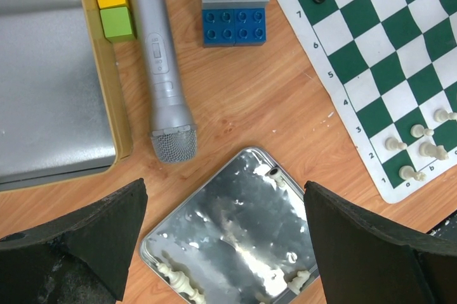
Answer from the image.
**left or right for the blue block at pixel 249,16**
right

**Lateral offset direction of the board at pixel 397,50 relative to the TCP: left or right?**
right

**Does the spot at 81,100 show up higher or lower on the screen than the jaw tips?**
higher

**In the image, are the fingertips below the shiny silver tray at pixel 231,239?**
no

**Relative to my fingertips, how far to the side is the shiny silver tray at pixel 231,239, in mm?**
right: 6

